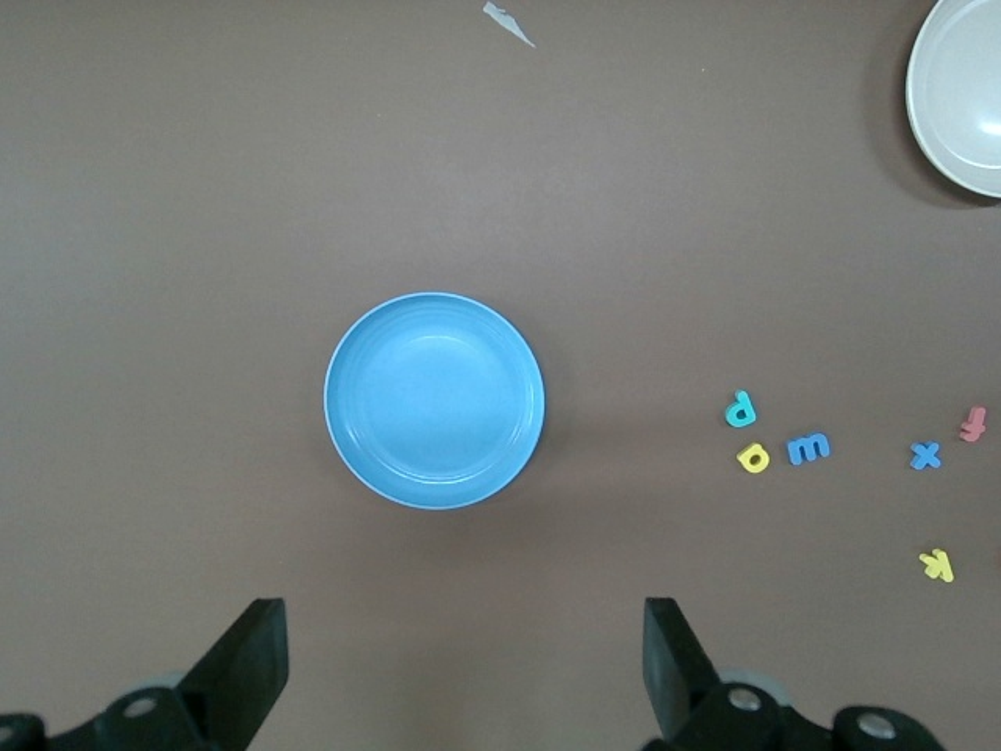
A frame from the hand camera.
How wide should I open the fingers to get around the blue plate (millimetres)? Roughly 198 mm
How far off is the blue plate from whoever took this picture (millimetres)? Roughly 561 mm
